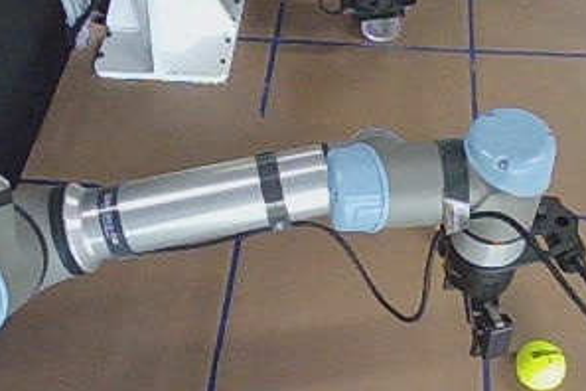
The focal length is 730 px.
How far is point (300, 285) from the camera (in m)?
1.149
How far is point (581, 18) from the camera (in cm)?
152.0
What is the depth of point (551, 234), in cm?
73.9
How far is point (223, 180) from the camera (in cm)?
73.1
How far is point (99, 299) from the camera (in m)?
1.140
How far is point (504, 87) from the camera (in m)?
1.403
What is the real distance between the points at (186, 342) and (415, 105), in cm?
61.6
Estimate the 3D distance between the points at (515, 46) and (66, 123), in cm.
88.6
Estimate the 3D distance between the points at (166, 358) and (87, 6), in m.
0.745
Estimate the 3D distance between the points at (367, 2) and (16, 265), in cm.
86.3
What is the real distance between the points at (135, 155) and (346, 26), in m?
0.515
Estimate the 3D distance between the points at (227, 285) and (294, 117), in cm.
37.1
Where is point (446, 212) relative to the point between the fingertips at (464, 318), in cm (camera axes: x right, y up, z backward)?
-5.6, 12.3, 24.5
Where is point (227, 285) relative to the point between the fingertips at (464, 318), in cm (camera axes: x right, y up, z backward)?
-32.7, 1.6, -28.6
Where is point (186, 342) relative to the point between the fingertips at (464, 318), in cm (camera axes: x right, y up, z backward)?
-37.9, -6.5, -22.5
